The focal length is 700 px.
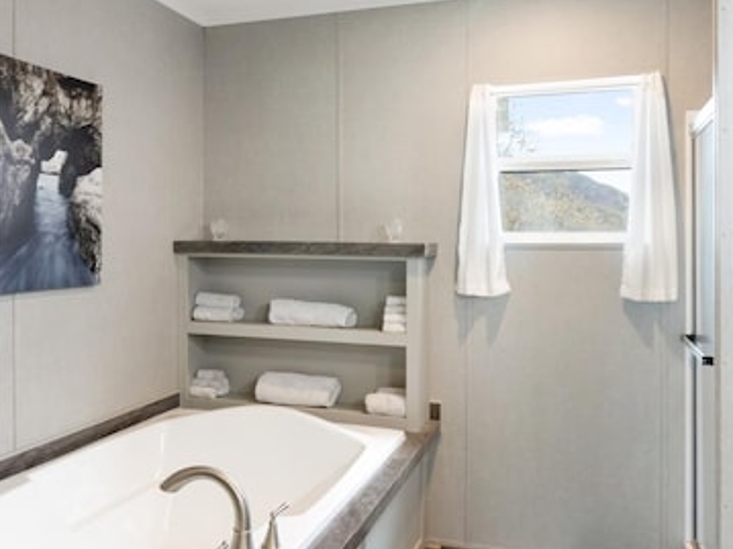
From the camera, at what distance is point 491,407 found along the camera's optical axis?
3272 mm

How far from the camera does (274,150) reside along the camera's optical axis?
3.55 meters

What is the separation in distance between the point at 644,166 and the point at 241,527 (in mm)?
2223

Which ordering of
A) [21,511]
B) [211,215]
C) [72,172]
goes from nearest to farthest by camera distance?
1. [21,511]
2. [72,172]
3. [211,215]

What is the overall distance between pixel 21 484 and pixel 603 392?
2.36 meters

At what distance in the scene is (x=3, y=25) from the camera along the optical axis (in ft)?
7.60

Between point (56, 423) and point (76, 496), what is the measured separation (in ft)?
1.00

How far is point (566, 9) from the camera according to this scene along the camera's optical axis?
3174mm

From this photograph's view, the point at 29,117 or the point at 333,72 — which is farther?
the point at 333,72

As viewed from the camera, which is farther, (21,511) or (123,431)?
(123,431)

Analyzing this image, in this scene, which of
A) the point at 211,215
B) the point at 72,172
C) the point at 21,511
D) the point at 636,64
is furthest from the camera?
the point at 211,215

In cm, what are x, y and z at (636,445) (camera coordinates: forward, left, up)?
(311, -115, -74)

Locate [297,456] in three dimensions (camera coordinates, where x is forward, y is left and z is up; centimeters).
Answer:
(292, 30, -76)

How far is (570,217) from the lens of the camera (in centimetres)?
323

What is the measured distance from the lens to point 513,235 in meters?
3.27

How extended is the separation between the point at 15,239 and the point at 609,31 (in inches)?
100

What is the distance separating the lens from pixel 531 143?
3.28m

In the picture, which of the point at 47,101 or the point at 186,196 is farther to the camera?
the point at 186,196

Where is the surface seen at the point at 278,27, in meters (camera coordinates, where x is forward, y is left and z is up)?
(3.54, 0.45, 1.23)

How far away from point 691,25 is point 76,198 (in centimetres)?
257

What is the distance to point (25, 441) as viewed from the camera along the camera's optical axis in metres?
2.41

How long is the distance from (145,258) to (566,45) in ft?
6.84

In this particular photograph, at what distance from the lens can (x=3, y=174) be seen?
2.30 metres
